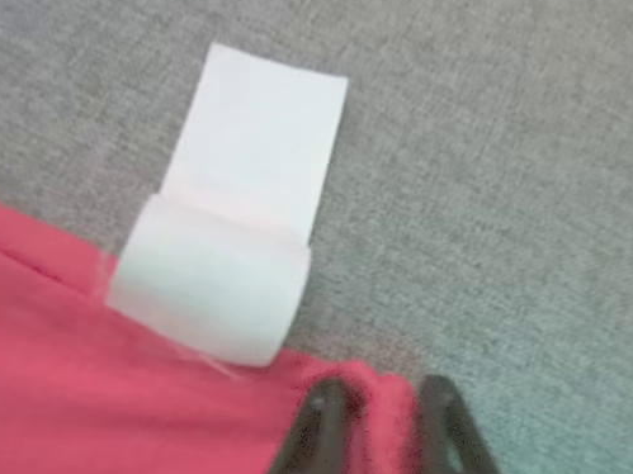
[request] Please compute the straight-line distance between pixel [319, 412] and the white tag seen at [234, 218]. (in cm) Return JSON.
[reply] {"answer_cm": 3.4}
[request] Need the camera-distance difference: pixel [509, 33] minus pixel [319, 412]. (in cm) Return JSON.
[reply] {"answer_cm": 4.9}
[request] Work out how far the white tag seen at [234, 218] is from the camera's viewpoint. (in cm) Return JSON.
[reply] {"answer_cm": 10.2}
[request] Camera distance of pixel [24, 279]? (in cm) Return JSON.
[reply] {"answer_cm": 9.4}
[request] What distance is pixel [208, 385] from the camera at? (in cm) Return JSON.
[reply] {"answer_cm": 9.1}
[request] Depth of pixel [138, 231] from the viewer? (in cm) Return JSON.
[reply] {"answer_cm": 9.2}
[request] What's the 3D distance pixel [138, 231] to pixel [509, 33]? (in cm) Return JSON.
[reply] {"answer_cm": 8.9}
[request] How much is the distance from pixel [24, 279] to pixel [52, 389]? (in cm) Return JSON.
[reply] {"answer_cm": 1.7}
